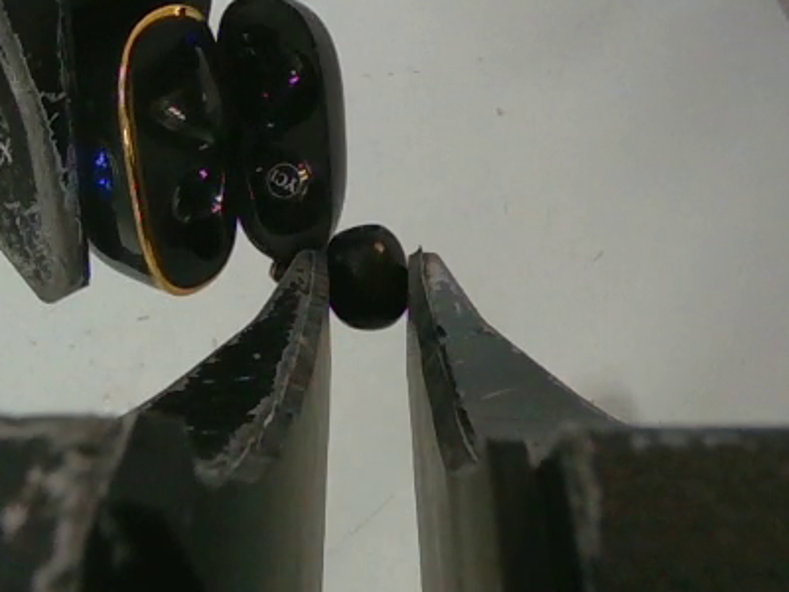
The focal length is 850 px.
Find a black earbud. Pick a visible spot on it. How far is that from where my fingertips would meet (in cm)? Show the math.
Where the fingertips would meet: at (371, 269), depth ≈ 14.9 cm
Black earbud: at (369, 273), depth ≈ 14.3 cm
Forward = object depth - fingertip depth = 14.3 - 14.9 = -0.6 cm
Right of the fingertips ≈ 0.0 cm
Down from the fingertips ≈ 0.0 cm
Distance = √(forward² + right² + down²) = √((-0.6)² + 0.0² + 0.0²) = 0.6 cm
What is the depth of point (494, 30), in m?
0.515
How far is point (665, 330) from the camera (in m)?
0.519
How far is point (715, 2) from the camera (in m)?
0.583
